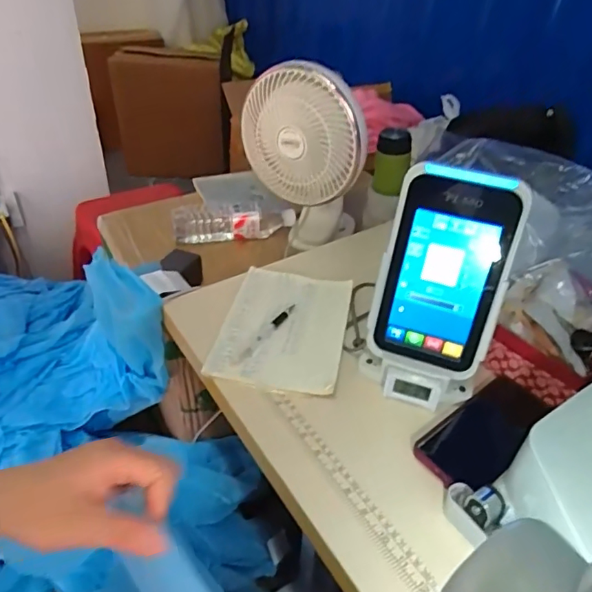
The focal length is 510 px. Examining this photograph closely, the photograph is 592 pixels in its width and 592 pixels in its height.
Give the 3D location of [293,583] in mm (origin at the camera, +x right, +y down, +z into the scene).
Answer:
(-5, 576, 1021)

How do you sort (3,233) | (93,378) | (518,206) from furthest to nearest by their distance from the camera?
(3,233)
(93,378)
(518,206)

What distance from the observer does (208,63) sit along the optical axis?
2.48 metres

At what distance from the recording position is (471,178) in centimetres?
50.5

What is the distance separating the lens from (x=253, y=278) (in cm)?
74.8

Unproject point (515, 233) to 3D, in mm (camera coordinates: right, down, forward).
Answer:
(221, -63, 512)

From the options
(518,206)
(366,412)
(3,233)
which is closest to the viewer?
(518,206)

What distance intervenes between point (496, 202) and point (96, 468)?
1.405 ft

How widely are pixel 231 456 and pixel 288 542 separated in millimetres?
247

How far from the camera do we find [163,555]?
315mm

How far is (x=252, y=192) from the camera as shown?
43.58 inches

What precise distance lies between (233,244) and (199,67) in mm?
1845

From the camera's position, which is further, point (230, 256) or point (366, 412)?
point (230, 256)

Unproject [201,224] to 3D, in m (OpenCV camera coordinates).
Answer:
(-0.174, -0.132, 0.935)

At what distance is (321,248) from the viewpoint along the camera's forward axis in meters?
0.85

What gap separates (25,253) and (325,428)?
1336 millimetres

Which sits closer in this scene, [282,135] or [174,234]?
[282,135]

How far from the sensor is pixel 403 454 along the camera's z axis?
56.9 centimetres

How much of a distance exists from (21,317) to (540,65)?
1522mm

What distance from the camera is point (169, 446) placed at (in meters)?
0.90

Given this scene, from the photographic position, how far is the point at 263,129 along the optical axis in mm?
809

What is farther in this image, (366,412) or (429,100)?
(429,100)

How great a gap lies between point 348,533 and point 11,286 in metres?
0.92
